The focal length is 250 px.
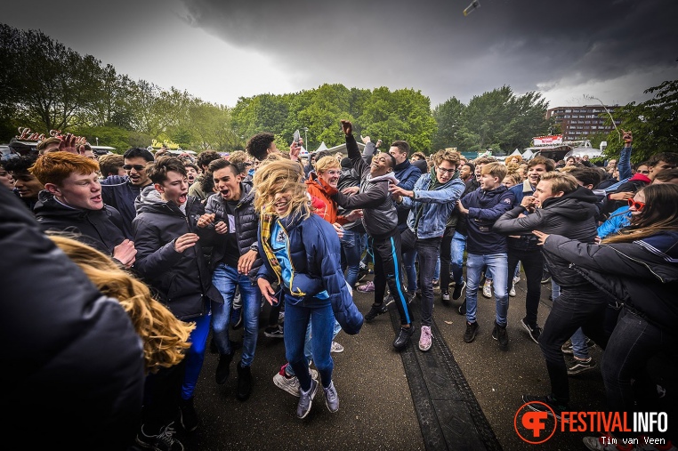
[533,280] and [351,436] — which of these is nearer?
[351,436]

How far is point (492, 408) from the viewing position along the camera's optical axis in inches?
103

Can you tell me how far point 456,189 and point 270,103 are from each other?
153 ft

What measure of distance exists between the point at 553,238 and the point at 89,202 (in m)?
4.26

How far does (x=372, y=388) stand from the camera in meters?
2.88

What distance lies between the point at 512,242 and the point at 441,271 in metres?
1.42

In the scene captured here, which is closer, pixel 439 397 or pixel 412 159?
pixel 439 397

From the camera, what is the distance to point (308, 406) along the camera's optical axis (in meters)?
2.54

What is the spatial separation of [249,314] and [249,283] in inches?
14.4

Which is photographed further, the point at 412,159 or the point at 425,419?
the point at 412,159

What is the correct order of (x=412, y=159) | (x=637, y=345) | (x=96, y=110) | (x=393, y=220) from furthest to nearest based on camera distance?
(x=96, y=110)
(x=412, y=159)
(x=393, y=220)
(x=637, y=345)

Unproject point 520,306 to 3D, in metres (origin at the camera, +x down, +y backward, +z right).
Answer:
(1.48, -4.55, 3.32)

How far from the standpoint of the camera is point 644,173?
471 cm

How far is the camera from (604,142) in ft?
45.1

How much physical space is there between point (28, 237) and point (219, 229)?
2.21 m

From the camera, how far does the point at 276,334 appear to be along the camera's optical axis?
3795 mm

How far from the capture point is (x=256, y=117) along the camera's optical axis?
145 ft

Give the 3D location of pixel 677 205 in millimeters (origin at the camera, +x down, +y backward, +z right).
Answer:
(-150, -1873, 2554)

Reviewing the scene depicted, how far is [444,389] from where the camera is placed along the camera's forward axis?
9.30 ft

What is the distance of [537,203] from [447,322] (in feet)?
7.49

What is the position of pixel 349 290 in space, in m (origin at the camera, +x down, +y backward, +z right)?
(0.56, -2.16, 0.09)

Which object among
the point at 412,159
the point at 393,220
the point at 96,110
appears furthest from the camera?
the point at 96,110

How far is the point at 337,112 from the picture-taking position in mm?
39823
